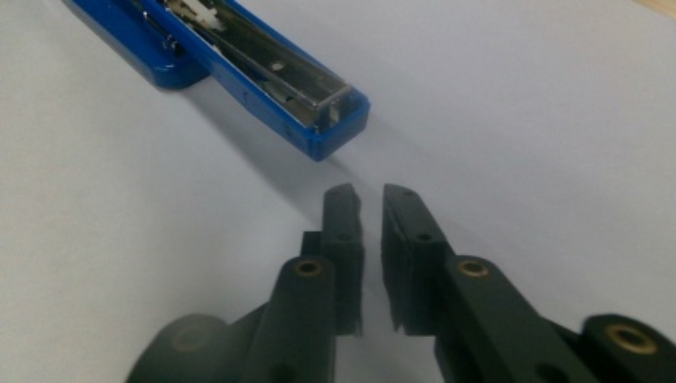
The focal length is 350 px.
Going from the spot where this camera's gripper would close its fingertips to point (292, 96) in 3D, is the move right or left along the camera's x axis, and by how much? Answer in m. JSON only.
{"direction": "left", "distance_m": 0.022}

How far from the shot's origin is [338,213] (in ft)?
0.29

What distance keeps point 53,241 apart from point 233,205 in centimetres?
5.9

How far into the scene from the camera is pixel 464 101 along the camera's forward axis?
0.522 ft

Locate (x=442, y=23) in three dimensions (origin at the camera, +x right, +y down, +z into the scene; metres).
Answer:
(0.057, -0.092, 0.189)

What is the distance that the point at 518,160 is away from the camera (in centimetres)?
14.3

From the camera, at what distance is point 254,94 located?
0.11 meters

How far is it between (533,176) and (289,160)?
0.323 ft

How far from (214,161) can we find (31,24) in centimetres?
12.8

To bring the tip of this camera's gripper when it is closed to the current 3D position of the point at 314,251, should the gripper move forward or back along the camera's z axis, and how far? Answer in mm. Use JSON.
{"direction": "back", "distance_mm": 30}

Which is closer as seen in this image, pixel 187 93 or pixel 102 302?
pixel 102 302

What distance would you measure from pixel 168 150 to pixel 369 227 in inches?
3.35

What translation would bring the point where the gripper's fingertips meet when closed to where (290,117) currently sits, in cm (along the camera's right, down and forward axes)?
(-2.3, -2.9, -0.9)

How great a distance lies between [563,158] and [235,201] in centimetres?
13.5

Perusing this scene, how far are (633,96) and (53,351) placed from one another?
0.829ft

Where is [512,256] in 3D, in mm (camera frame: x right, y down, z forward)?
(62, 23, 122)

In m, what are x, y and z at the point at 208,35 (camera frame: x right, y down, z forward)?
(-0.047, -0.056, 0.125)

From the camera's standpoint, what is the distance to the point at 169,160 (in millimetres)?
134

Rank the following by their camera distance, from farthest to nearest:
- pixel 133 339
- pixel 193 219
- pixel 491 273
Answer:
pixel 193 219, pixel 133 339, pixel 491 273

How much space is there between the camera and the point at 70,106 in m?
0.14

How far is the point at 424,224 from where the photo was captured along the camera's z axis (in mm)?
77

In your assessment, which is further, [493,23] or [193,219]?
[493,23]

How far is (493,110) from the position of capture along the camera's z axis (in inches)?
6.18

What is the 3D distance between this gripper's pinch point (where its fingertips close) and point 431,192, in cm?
3.5

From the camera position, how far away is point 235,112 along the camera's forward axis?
14.8 cm

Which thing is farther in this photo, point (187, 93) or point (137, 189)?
point (187, 93)

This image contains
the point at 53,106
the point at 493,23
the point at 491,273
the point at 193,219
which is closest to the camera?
the point at 491,273
